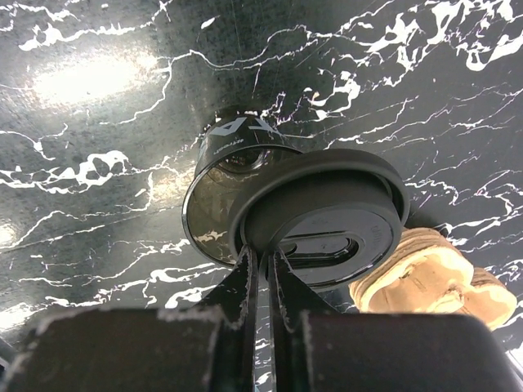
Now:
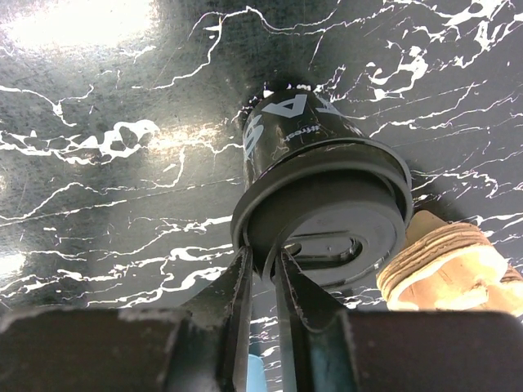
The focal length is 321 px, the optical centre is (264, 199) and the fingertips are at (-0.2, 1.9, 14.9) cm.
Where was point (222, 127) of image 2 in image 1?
[183, 153]
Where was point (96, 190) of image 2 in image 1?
[76, 217]
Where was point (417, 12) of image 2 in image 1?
[340, 43]
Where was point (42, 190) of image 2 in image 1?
[27, 220]
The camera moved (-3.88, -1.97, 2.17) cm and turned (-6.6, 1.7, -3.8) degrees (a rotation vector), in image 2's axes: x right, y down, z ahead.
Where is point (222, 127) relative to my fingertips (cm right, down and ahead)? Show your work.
Same point in image 1: (183, 153)
Lens distortion: small
Corrected for the turn = (183, 153) rotated by (6.6, -1.7, 3.8) degrees = (175, 108)
Parallax in x = 175 - 222 = -47 px
Pixels from centre = 175 - 264 = -89 px
Depth = (focal length · move right - pixels from centre · move ahead) / parallax = (321 · (-3.88) - (-89) · 2.17) / (-47) = (-1245.48 - (-193.13)) / (-47) = -1052.35 / (-47) = 22.4 cm
Right of the camera = (x - centre x) · depth / focal length = (222 - 264) · 22.4 / 321 = -2.9 cm
Down from the camera = (y - centre y) · depth / focal length = (127 - 199) · 22.4 / 321 = -5.0 cm
From the fingertips = (right, down, depth) - fingertips = (-2.9, -5.0, 22.4) - (-0.2, 1.9, 14.9) = (-2.7, -6.9, 7.5) cm
Would closing now pinch that exact spot? no
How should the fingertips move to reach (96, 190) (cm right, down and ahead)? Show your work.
Same point in image 1: (76, 217)
Lens distortion: small
Corrected for the turn = (76, 217) rotated by (6.6, -1.7, 3.8) degrees = (63, 167)
Parallax in x = 63 - 96 = -33 px
Pixels from centre = 63 - 264 = -201 px
Depth = (focal length · move right - pixels from centre · move ahead) / parallax = (321 · (-3.88) - (-201) · 2.17) / (-33) = (-1245.48 - (-436.17)) / (-33) = -809.31 / (-33) = 24.5 cm
Right of the camera ≈ -13.0 cm
Down from the camera ≈ -0.7 cm
From the fingertips = (right, down, depth) - fingertips = (-13.0, -0.7, 24.5) - (-0.2, 1.9, 14.9) = (-12.8, -2.6, 9.6) cm
Would closing now pinch that exact spot? no
